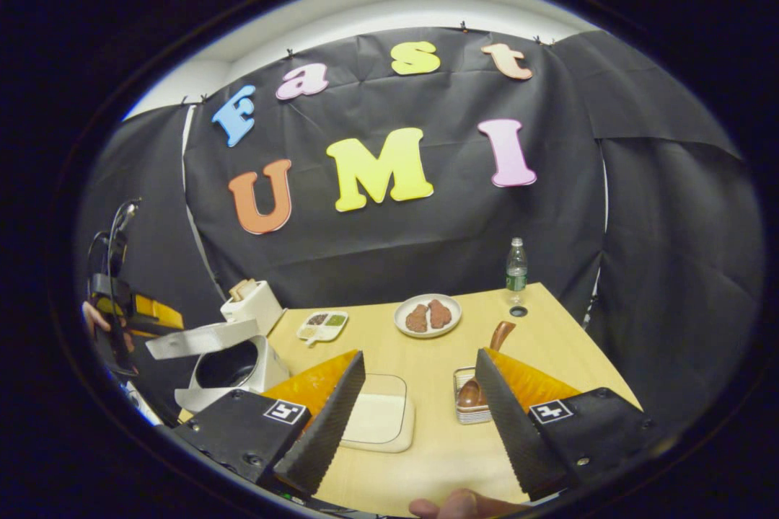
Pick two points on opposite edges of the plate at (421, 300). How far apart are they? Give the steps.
True size ~ 20.2 cm
Edge pixels: (394, 315), (460, 315)
Size in the image = 460 - 394 = 66 px
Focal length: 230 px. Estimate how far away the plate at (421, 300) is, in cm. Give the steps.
Depth = focal length * true size / size in the image = 230 * 20.2 / 66 = 70.4 cm
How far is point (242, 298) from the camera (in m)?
0.619
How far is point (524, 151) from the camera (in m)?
0.729
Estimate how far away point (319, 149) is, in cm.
72.2
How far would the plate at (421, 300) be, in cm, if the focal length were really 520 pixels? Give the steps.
Depth = focal length * true size / size in the image = 520 * 20.2 / 66 = 159.2 cm
